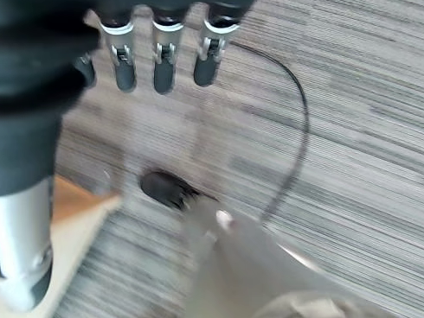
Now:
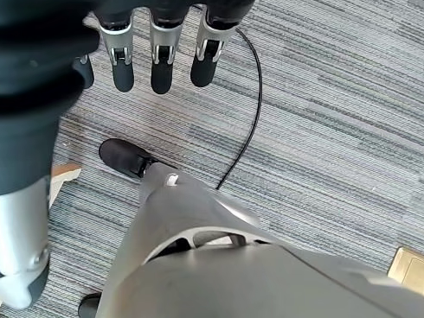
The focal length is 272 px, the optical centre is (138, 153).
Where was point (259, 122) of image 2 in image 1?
[306, 153]
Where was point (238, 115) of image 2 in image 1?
[283, 146]
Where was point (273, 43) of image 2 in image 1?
[319, 76]
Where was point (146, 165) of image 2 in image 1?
[186, 195]
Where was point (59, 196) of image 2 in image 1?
[99, 223]
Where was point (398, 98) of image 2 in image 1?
out of view
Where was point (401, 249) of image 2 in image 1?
out of view
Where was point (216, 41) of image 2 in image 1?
on the gripper
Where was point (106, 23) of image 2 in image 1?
on the gripper
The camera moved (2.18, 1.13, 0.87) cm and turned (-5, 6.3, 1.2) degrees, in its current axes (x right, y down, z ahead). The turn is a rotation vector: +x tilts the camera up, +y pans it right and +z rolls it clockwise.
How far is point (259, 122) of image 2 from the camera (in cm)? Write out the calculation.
In image 1: (306, 153)
Lens distortion: small
Without the rotation = (306, 153) rotated by (5, -6.3, -1.2) degrees = (267, 127)
Parallax in x = 267 - 259 = 8 px, too small to triangulate
Depth ≈ 58.5 cm
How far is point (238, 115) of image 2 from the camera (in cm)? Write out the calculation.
In image 1: (283, 146)
Lens distortion: small
Without the rotation = (283, 146) rotated by (5, -6.3, -1.2) degrees = (247, 120)
Parallax in x = 247 - 238 = 9 px, too small to triangulate
Depth ≈ 58.4 cm
